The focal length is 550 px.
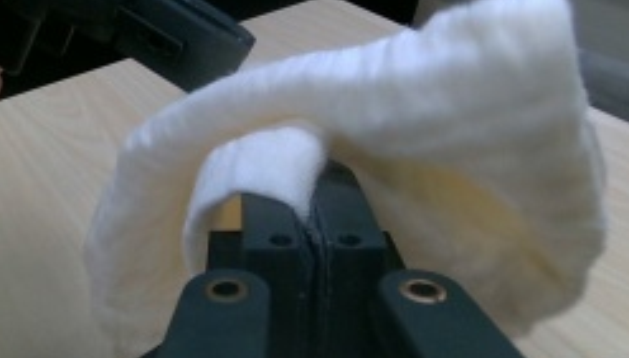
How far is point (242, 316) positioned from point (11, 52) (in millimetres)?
165

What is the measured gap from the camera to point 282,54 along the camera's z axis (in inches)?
21.52

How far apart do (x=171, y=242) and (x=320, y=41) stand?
0.454m

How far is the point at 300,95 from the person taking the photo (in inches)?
4.37

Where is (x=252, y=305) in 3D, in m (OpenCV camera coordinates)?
(-0.008, 0.015, 0.067)

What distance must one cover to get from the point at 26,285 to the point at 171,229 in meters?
0.216

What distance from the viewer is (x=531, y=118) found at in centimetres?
9.7

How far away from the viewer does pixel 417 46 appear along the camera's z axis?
103mm

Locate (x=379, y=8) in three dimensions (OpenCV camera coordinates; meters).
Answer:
(0.144, -0.392, 1.289)

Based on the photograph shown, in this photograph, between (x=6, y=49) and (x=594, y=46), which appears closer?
(x=6, y=49)

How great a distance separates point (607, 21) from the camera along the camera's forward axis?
146.4cm

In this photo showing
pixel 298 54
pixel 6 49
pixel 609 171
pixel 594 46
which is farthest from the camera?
pixel 594 46

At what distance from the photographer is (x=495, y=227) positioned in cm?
12.6

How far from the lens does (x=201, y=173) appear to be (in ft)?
0.384

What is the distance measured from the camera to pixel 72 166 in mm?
395

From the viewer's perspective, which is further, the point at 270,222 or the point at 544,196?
the point at 544,196

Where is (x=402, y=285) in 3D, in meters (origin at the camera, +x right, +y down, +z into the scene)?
(0.011, 0.014, 0.074)

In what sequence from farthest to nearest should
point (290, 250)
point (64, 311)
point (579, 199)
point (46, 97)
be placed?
point (46, 97) > point (64, 311) > point (579, 199) > point (290, 250)

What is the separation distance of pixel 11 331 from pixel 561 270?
0.900 ft

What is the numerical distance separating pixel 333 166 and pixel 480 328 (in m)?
0.053

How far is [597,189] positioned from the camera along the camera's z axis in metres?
0.108

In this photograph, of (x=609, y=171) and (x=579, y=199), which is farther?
(x=609, y=171)

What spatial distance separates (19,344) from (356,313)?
26.4 cm
